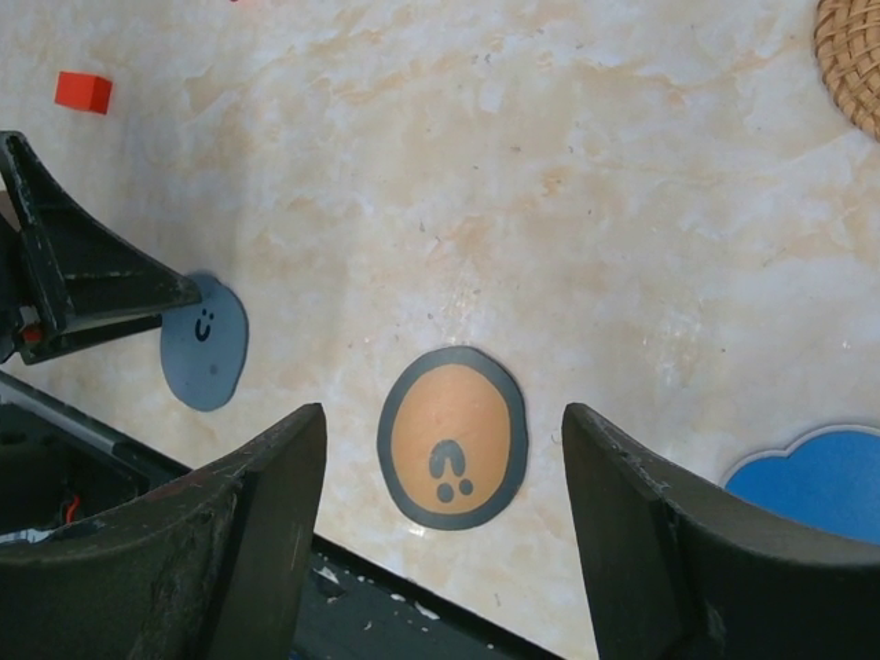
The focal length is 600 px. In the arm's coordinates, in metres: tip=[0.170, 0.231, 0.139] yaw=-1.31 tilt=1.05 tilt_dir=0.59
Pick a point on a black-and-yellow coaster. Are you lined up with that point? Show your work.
Black-and-yellow coaster: at (453, 429)
Spot straight below the gripper: (592, 406)
Offset right in the picture ~ -0.071 m
Offset up in the picture ~ -0.012 m
Picture right, in the arm's axes = (cos(yaw), sin(yaw)) = (cos(-1.31), sin(-1.31)) = (0.258, -0.966)
Picture up, in the arm's axes = (-sin(yaw), cos(yaw)) = (0.966, 0.258)
Move = offset right * picture right + offset up * picture up = -0.071 * (0.258, -0.966) + (-0.012) * (0.966, 0.258) = (-0.030, 0.065) m
Target = tip + move = (0.170, 0.231) + (-0.030, 0.065) = (0.140, 0.296) m
Length of the move = sqrt((-0.030)**2 + 0.065**2) = 0.072 m
Lined up (within 0.02 m)? 0.072 >= 0.02, so no
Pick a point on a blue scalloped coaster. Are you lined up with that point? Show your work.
Blue scalloped coaster: at (854, 484)
Spot straight below the gripper: (592, 406)
Offset right in the picture ~ 0.095 m
Offset up in the picture ~ -0.027 m
Picture right, in the arm's axes = (cos(yaw), sin(yaw)) = (cos(-1.31), sin(-1.31)) = (0.258, -0.966)
Picture up, in the arm's axes = (-sin(yaw), cos(yaw)) = (0.966, 0.258)
Move = offset right * picture right + offset up * picture up = 0.095 * (0.258, -0.966) + (-0.027) * (0.966, 0.258) = (-0.002, -0.099) m
Target = tip + move = (0.170, 0.231) + (-0.002, -0.099) = (0.168, 0.132) m
Length of the move = sqrt((-0.002)**2 + (-0.099)**2) = 0.099 m
Lined up (within 0.02 m)? 0.099 >= 0.02, so no
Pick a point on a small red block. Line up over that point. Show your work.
Small red block: at (84, 90)
Spot straight below the gripper: (592, 406)
Offset right in the picture ~ -0.371 m
Offset up in the picture ~ 0.228 m
Picture right, in the arm's axes = (cos(yaw), sin(yaw)) = (cos(-1.31), sin(-1.31)) = (0.258, -0.966)
Picture up, in the arm's axes = (-sin(yaw), cos(yaw)) = (0.966, 0.258)
Move = offset right * picture right + offset up * picture up = -0.371 * (0.258, -0.966) + 0.228 * (0.966, 0.258) = (0.125, 0.417) m
Target = tip + move = (0.170, 0.231) + (0.125, 0.417) = (0.295, 0.648) m
Length of the move = sqrt(0.125**2 + 0.417**2) = 0.435 m
Lined up already (within 0.02 m)? 0.435 >= 0.02, so no
